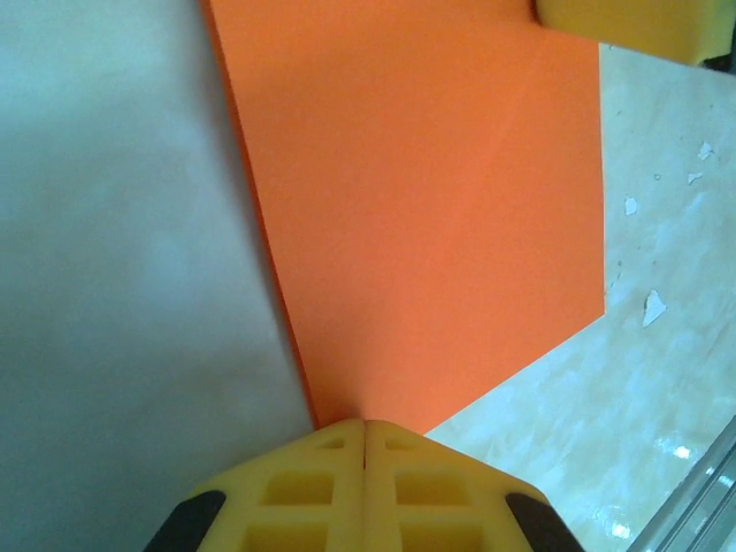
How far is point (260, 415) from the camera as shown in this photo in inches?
3.21

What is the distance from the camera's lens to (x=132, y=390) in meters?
0.069

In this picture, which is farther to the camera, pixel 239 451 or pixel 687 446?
pixel 687 446

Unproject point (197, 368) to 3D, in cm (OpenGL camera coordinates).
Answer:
(-2.7, -1.4, -7.4)

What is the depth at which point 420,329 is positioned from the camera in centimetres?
9.7

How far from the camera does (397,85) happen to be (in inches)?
3.25

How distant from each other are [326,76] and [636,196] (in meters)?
0.108

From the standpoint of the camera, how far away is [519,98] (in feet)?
0.329

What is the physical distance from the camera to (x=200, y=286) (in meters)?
0.071

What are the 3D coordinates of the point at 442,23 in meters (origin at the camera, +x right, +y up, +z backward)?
(0.016, 0.049, -0.085)

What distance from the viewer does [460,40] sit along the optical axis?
8.8 cm

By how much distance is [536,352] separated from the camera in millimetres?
122

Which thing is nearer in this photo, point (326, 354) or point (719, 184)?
point (326, 354)

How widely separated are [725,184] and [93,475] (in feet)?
0.700

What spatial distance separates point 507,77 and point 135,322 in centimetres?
8.8

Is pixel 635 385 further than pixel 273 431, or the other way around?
pixel 635 385

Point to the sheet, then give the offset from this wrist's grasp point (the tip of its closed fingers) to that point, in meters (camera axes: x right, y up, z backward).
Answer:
(437, 196), offset (0.015, 0.051, 0.001)

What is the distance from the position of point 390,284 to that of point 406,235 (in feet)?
0.034
